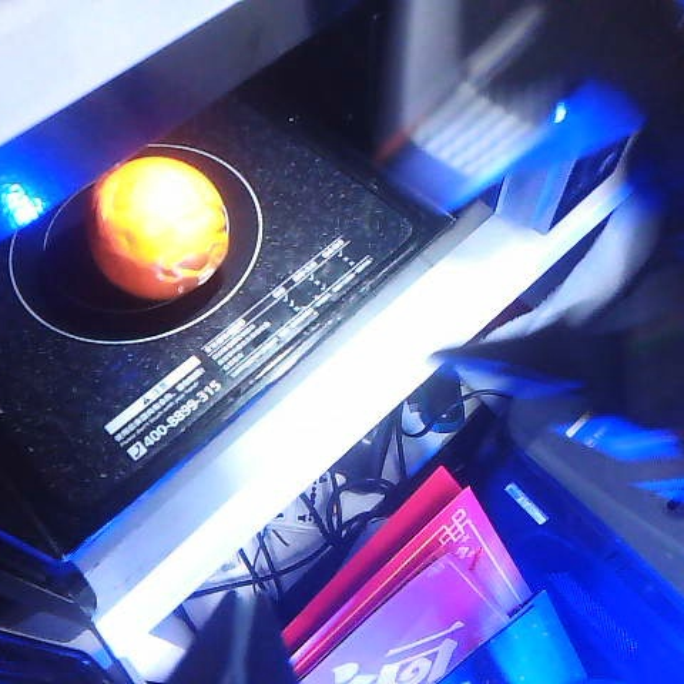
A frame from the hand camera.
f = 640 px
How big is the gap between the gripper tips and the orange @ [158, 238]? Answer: The gap from the gripper tips to the orange @ [158, 238] is around 25.9 cm.
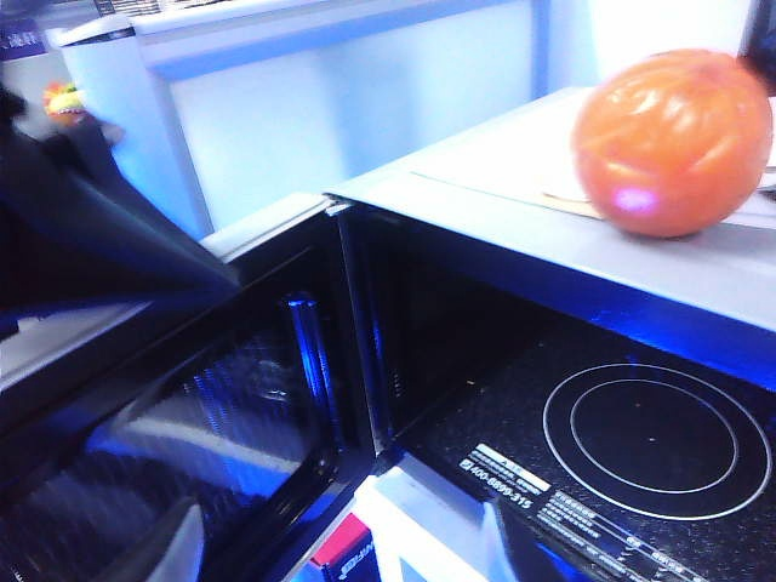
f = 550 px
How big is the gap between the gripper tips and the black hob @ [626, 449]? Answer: The gap from the gripper tips to the black hob @ [626, 449] is around 38.3 cm.
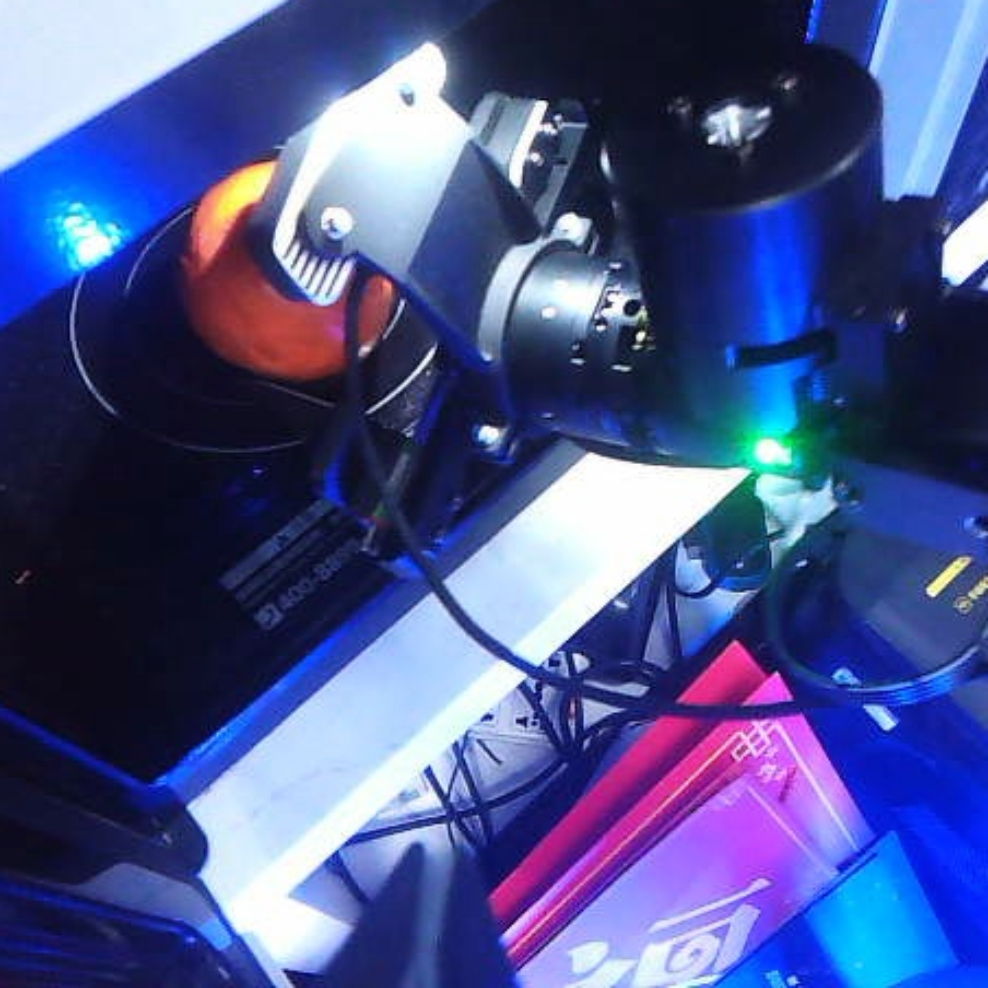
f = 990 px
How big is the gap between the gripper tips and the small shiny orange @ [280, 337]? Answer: The gap from the gripper tips to the small shiny orange @ [280, 337] is around 26.4 cm.
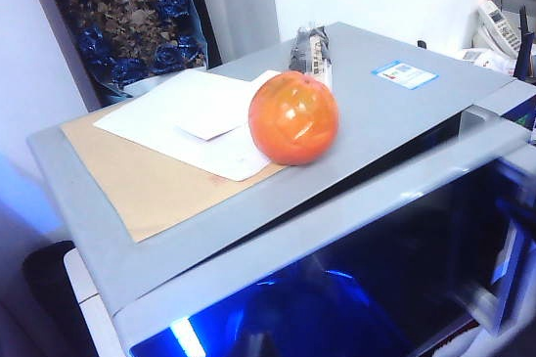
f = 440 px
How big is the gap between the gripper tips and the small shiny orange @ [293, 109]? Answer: The gap from the gripper tips to the small shiny orange @ [293, 109] is around 26.3 cm.
